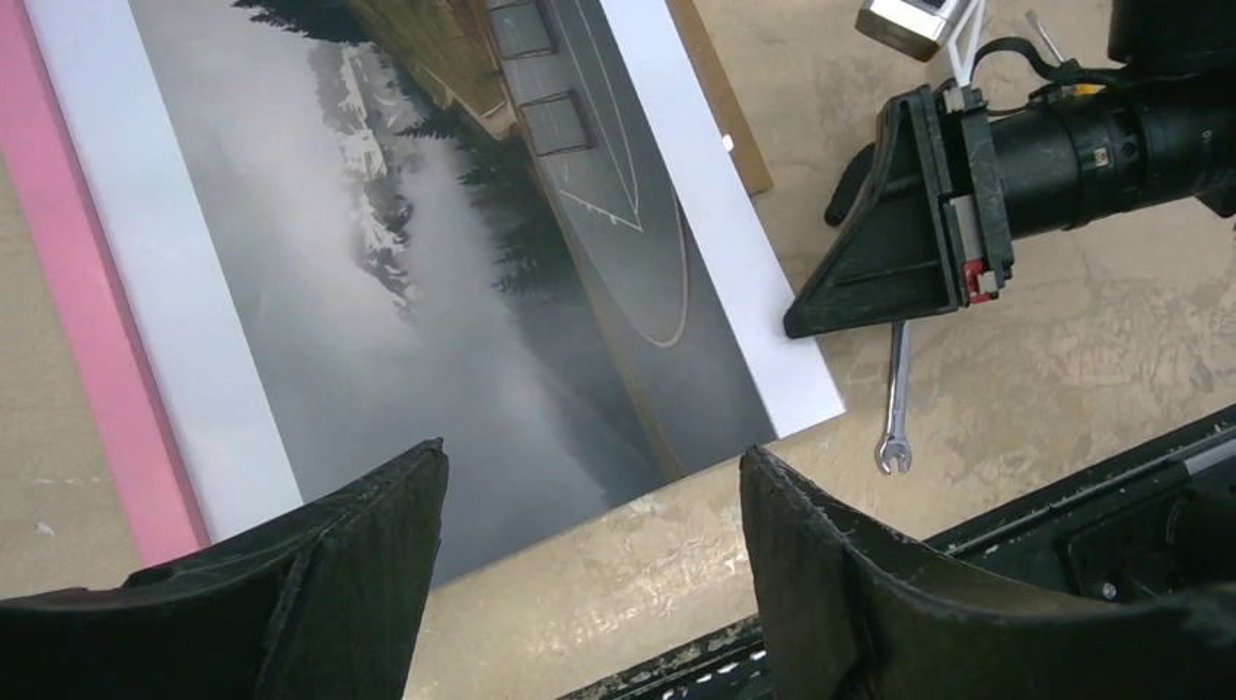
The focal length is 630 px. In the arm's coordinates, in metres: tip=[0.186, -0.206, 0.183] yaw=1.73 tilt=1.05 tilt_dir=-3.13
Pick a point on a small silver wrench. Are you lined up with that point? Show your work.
Small silver wrench: pixel (894, 445)
Going straight down, the gripper lands at: (521, 467)
Offset right in the image ≈ 0.212 m
Offset up in the image ≈ 0.014 m
Image right, in the arm's axes = (cos(yaw), sin(yaw)) = (cos(1.73), sin(1.73)) = (-0.159, 0.987)
Image up, in the arm's axes = (-sin(yaw), cos(yaw)) = (-0.987, -0.159)
Move = offset right × image right + offset up × image up = 0.212 × (-0.159, 0.987) + 0.014 × (-0.987, -0.159) = (-0.048, 0.207) m
Target = tip + move = (0.186, -0.206) + (-0.048, 0.207) = (0.138, 0.001) m
Distance to move = √((-0.048)² + 0.207²) = 0.212 m
Lined up (within 0.02 m)? 0.212 ≥ 0.02, so no
